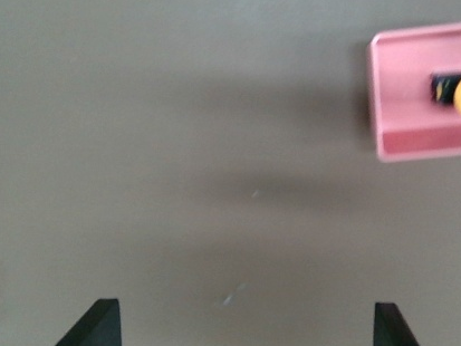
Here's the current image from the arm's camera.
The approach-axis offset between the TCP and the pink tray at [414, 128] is 28.6 cm.
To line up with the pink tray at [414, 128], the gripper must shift right.
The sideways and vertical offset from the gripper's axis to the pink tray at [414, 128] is 15.2 cm to the right and 5.4 cm up.
